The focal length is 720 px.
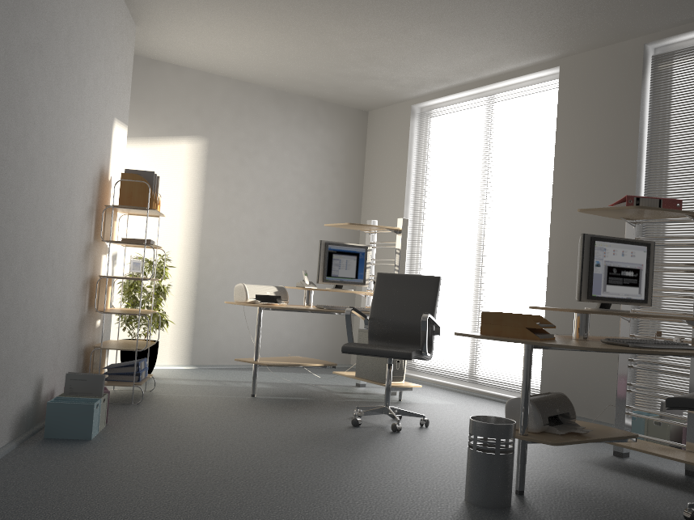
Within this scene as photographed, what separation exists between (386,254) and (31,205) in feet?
15.5

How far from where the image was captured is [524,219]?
6.53 meters

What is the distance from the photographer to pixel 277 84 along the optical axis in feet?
24.8

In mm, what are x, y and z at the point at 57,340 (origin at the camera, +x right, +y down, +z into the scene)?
(-1749, 483, 4356)

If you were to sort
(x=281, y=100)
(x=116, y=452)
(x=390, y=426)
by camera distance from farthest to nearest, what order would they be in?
(x=281, y=100)
(x=390, y=426)
(x=116, y=452)

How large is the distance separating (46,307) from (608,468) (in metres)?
3.31

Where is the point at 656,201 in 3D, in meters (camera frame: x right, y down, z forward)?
(1.73, -0.33, 3.99)

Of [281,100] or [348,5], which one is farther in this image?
[281,100]

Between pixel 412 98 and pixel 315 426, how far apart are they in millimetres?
4228

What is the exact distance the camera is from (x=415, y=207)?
303 inches

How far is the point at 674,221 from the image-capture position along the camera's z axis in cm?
421

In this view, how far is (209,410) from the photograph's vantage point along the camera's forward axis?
16.4ft

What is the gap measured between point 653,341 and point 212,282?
477 centimetres

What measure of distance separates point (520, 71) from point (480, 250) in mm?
1697

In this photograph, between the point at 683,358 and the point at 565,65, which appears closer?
the point at 683,358

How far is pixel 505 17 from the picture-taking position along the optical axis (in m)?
5.28

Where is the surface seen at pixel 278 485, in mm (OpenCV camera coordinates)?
(-310, 1026, 3268)

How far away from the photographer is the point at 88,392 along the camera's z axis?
13.7 feet

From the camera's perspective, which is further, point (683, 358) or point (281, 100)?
point (281, 100)

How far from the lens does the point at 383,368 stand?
6.00 m

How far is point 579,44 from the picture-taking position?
225 inches

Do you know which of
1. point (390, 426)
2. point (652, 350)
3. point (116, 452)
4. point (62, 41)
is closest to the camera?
point (652, 350)

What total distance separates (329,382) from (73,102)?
3633 millimetres
